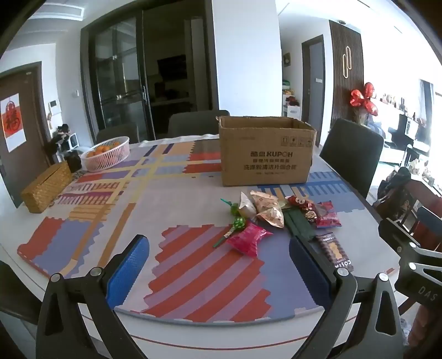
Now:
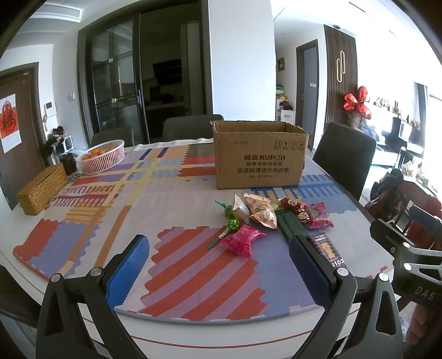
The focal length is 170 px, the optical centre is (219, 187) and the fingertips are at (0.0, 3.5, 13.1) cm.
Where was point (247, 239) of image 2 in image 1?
[253, 239]
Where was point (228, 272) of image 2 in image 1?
[233, 273]
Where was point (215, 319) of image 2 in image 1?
[219, 321]
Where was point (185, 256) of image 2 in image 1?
[189, 256]
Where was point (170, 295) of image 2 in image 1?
[173, 296]
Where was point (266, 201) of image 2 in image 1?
[273, 199]
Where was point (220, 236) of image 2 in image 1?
[226, 235]
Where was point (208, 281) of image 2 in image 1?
[212, 281]
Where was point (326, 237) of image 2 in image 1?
[333, 237]
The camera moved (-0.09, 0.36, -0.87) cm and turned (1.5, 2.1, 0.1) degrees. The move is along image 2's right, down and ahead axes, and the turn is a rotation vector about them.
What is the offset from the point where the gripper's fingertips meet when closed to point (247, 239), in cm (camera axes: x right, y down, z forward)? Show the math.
In image 1: (253, 239)
Lens distortion: small
Without the rotation = (253, 239) rotated by (-1.5, -2.1, -0.1) degrees = (247, 243)
Shift in y = 243 - 239 = 4 px, too small to triangulate
Depth ≈ 26.4 cm
Right of the camera ≈ 4.6 cm
Down from the camera ≈ 8.4 cm
From the fingertips = (right, down, depth) - fingertips = (4.6, 8.4, 26.4) - (0.0, 3.5, 13.1) = (4.6, 4.9, 13.3) cm
Would closing now pinch that exact spot? no
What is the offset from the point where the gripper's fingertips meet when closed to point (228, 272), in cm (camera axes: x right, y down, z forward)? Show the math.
In image 1: (233, 273)
Lens distortion: small
Without the rotation = (233, 273) rotated by (-1.5, -2.1, -0.1) degrees = (227, 278)
Shift in y = 278 - 272 = 6 px, too small to triangulate
Depth ≈ 24.1 cm
Right of the camera ≈ 1.4 cm
Down from the camera ≈ 13.2 cm
From the fingertips = (right, down, depth) - fingertips = (1.4, 13.2, 24.1) - (0.0, 3.5, 13.1) = (1.4, 9.7, 11.0) cm
Would closing now pinch that exact spot? no
